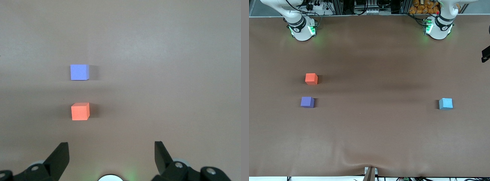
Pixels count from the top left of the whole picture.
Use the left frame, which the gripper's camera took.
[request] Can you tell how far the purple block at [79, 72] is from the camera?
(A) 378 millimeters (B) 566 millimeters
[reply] (B) 566 millimeters
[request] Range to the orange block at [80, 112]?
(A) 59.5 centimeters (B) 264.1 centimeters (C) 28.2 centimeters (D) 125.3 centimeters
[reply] (A) 59.5 centimeters
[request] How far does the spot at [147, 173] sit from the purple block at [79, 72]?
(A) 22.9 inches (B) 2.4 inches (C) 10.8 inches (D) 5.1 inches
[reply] (A) 22.9 inches
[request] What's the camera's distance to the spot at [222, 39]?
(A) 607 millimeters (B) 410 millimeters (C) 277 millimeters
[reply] (A) 607 millimeters
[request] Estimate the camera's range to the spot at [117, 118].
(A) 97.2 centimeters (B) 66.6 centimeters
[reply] (B) 66.6 centimeters
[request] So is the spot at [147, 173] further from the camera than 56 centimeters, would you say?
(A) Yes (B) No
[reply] (A) Yes
